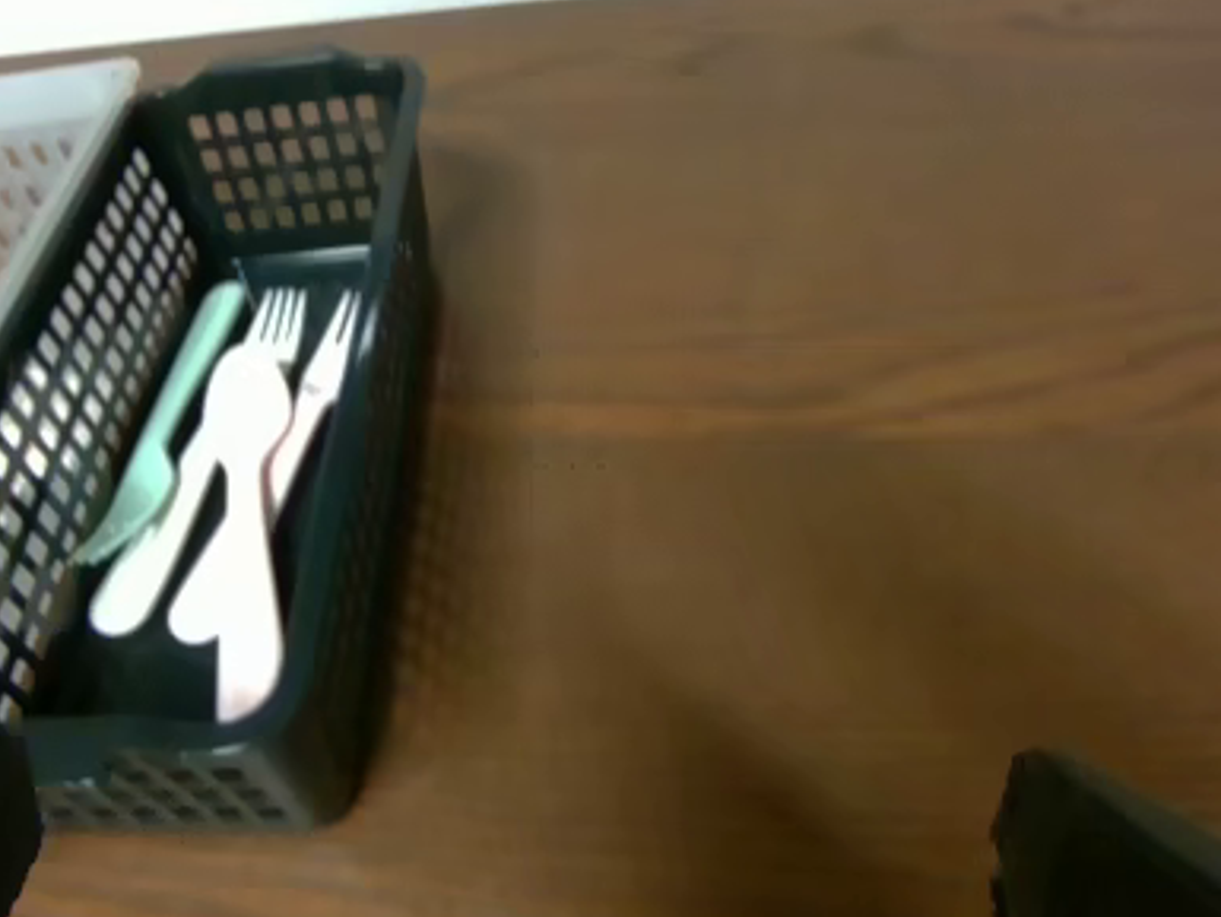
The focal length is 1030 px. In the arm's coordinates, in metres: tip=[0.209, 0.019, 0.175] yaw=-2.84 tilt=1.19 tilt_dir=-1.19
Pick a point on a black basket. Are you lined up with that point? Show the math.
Black basket: pixel (252, 185)
Going straight down, the gripper lands: below the image
Error right in the image: about -0.141 m
Error up in the image: about 0.339 m
Image right, in the arm's axes = (cos(yaw), sin(yaw)) = (cos(-2.84), sin(-2.84)) = (-0.955, -0.297)
Image up, in the arm's axes = (-sin(yaw), cos(yaw)) = (0.297, -0.955)
Move = error right * image right + error up * image up = -0.141 * (-0.955, -0.297) + 0.339 * (0.297, -0.955) = (0.235, -0.282) m
Goal = tip + move = (0.209, 0.019) + (0.235, -0.282) = (0.444, -0.263) m
Length of the move = sqrt(0.235^2 + (-0.282)^2) = 0.367 m
Lined up (within 0.02 m)? 0.367 >= 0.02, so no
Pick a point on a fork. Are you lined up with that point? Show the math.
Fork: pixel (131, 585)
Going straight down, the gripper lands: below the image
Error right in the image: about -0.165 m
Error up in the image: about 0.162 m
Image right, in the arm's axes = (cos(yaw), sin(yaw)) = (cos(-2.84), sin(-2.84)) = (-0.955, -0.297)
Image up, in the arm's axes = (-sin(yaw), cos(yaw)) = (0.297, -0.955)
Move = error right * image right + error up * image up = -0.165 * (-0.955, -0.297) + 0.162 * (0.297, -0.955) = (0.206, -0.106) m
Goal = tip + move = (0.209, 0.019) + (0.206, -0.106) = (0.415, -0.087) m
Length of the move = sqrt(0.206^2 + (-0.106)^2) = 0.232 m
Lined up (within 0.02 m)? 0.232 >= 0.02, so no
